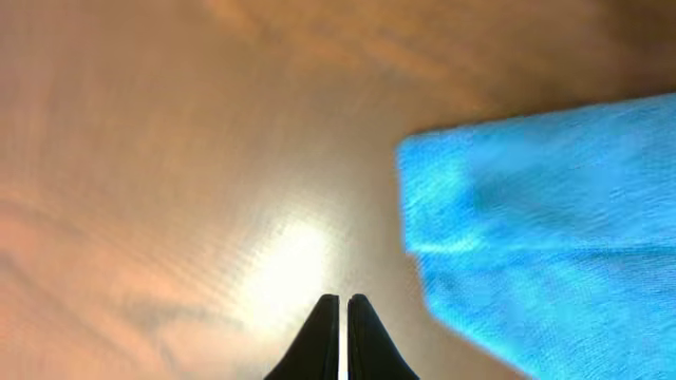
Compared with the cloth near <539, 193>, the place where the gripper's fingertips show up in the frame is lower.
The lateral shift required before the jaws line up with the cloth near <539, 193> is 0.100 metres to the right.
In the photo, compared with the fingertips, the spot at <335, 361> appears lower.
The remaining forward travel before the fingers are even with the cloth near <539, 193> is 0.083 metres.
